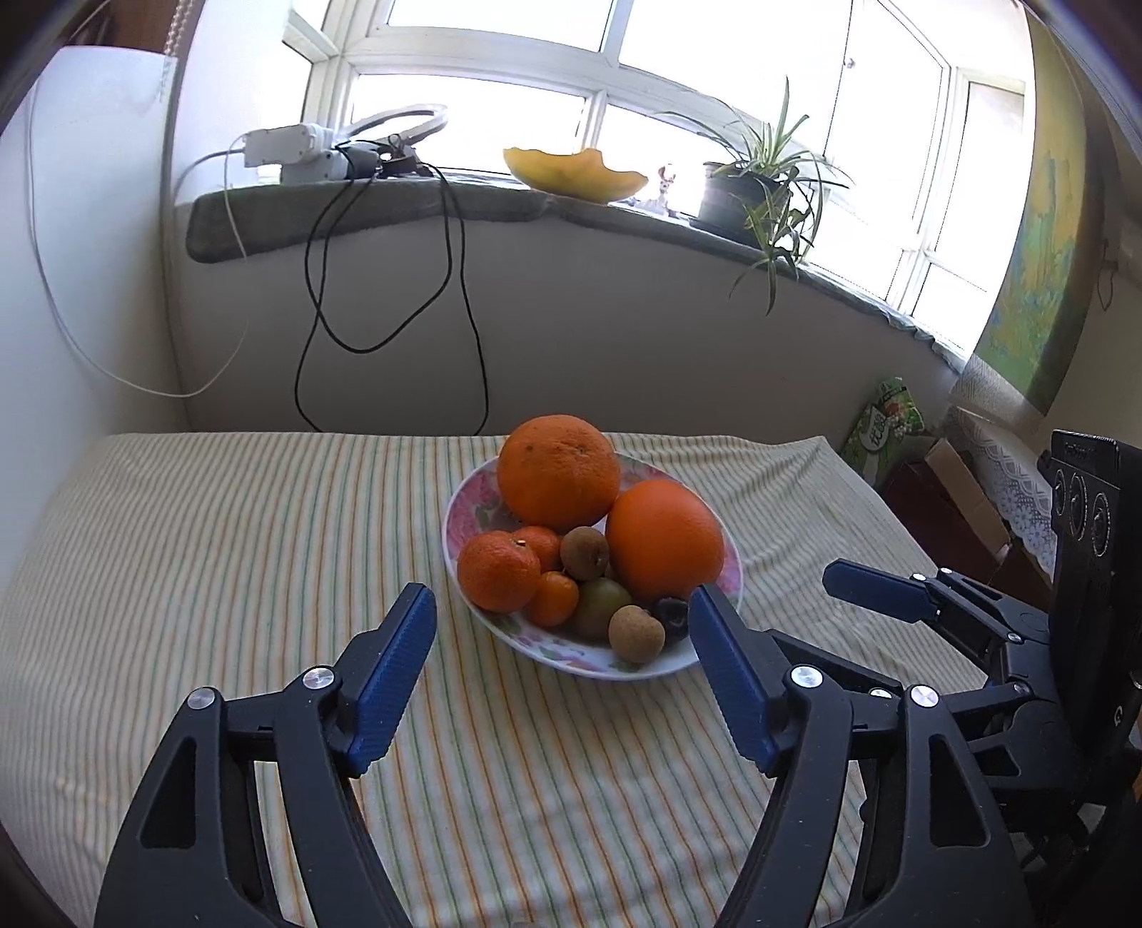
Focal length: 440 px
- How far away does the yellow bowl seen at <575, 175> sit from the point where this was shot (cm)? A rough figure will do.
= 40
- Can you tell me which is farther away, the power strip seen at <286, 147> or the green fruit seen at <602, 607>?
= power strip
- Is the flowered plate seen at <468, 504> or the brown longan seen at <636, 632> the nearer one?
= brown longan
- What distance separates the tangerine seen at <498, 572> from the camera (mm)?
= 180
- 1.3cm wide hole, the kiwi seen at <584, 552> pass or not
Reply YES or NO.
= NO
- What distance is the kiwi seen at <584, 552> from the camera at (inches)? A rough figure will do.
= 8
